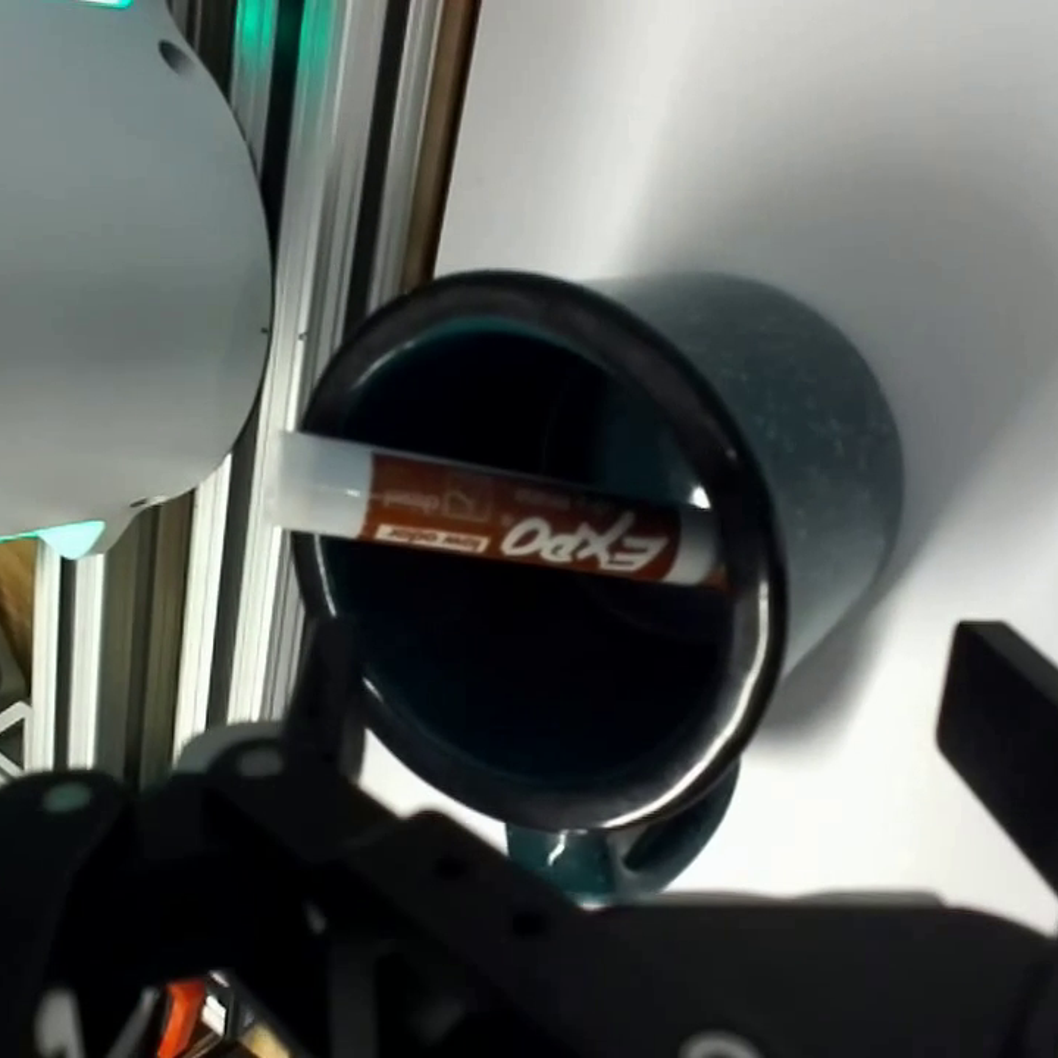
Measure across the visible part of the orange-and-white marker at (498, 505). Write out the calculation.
True size: about 1.7 cm
Edges: (491, 558), (503, 472)
Apparent size = sqrt((503 - 491)^2 + (558 - 472)^2) = 87 px
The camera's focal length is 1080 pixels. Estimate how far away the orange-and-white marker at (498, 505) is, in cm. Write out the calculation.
Depth = focal length * true size / apparent size = 1080 * 1.7 / 87 = 21.1 cm
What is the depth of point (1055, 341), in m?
0.214
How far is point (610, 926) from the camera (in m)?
0.085
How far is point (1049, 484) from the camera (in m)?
0.220
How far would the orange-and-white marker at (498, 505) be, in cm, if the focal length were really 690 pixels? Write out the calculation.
Depth = focal length * true size / apparent size = 690 * 1.7 / 87 = 13.5 cm
